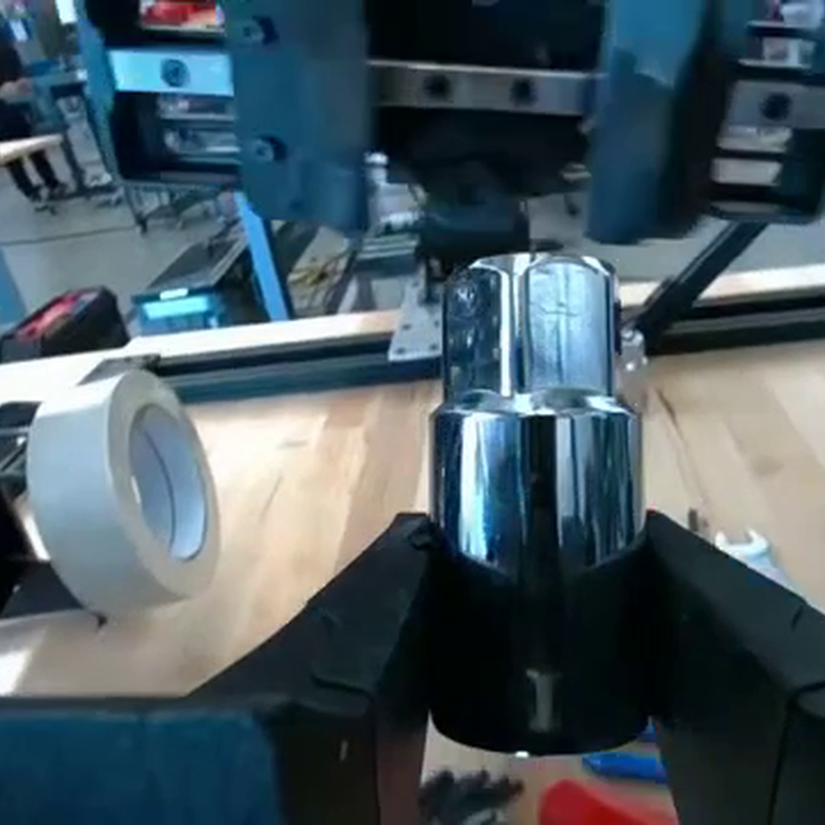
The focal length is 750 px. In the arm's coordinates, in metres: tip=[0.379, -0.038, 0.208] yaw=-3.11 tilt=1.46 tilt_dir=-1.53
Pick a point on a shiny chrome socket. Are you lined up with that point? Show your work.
Shiny chrome socket: pixel (532, 436)
Spot straight below the gripper: (545, 548)
Error right in the image ≈ -0.001 m
Error up in the image ≈ -0.017 m (as if seen from straight overhead; perspective puts the point's pixel above the landing spot)
Image right, in the arm's axes = (cos(yaw), sin(yaw)) = (cos(-3.11), sin(-3.11)) = (-1.000, -0.032)
Image up, in the arm's axes = (-sin(yaw), cos(yaw)) = (0.032, -1.000)
Move = error right × image right + error up × image up = -0.001 × (-1.000, -0.032) + (-0.017) × (0.032, -1.000) = (0.000, 0.017) m
New position = tip + move = (0.379, -0.038) + (0.000, 0.017) = (0.379, -0.021) m
Length of the move = √(0.000² + 0.017²) = 0.017 m
Lined up (within 0.02 m)? 0.017 < 0.02, so yes
